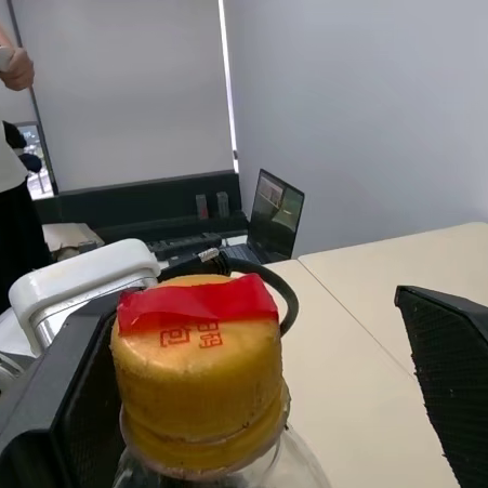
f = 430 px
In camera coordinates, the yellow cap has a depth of 6.7 cm.
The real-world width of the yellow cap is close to 2.9 cm.
